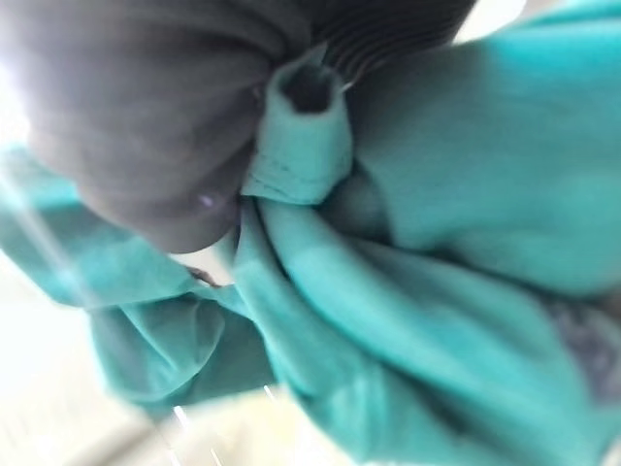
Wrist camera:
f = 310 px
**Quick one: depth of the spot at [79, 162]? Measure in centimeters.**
8.2cm.

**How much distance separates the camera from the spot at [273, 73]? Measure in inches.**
3.2in.

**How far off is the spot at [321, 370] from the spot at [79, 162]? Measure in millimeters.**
95mm.

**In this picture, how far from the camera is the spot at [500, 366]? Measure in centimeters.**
9.3cm.

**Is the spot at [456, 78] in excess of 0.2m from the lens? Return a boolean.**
False

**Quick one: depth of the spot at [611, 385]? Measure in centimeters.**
8.8cm.

